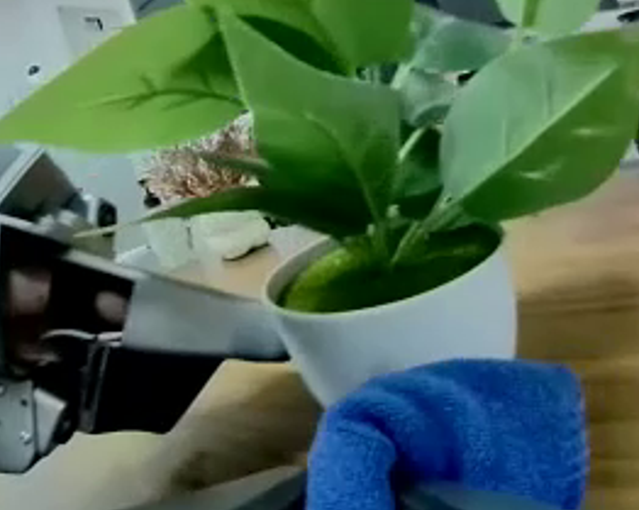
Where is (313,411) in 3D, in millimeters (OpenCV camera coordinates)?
(-4, 84, 189)

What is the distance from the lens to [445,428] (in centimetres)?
9.2

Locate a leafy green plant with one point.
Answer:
[320,40]

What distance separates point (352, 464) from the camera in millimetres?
85

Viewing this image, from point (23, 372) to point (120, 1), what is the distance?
2815 mm

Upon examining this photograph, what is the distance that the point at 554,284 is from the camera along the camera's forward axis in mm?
218

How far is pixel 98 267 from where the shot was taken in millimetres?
133

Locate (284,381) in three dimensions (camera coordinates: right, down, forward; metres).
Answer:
(-0.023, 0.080, 0.225)

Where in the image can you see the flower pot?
[403, 333]

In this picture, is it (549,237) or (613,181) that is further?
(613,181)

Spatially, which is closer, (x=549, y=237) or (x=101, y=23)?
(x=549, y=237)

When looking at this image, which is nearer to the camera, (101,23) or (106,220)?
(106,220)

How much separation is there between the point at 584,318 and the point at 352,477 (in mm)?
171

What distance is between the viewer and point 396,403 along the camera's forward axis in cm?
9.4

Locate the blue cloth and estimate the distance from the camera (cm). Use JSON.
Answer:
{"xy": [440, 416], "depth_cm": 9.3}

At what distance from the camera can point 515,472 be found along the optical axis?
0.090 metres

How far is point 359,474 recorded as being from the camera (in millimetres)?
83

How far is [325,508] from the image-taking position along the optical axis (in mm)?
79

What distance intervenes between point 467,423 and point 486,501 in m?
0.025
